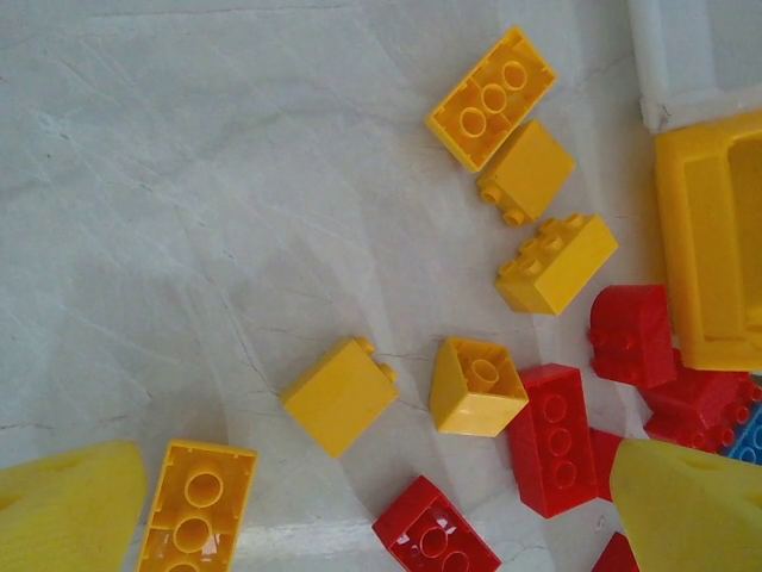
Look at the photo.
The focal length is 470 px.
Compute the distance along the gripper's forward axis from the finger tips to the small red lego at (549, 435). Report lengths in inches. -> 3.7
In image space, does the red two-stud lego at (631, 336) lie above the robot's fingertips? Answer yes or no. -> Yes.
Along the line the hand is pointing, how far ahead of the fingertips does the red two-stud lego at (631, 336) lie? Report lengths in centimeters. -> 12.2
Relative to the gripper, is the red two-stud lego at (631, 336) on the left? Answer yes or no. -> No.
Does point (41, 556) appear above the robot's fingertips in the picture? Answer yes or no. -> No.
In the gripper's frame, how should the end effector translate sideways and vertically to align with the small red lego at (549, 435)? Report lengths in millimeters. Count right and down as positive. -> 80, 82
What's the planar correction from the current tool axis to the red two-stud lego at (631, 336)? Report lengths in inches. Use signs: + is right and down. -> 4.8, 1.8
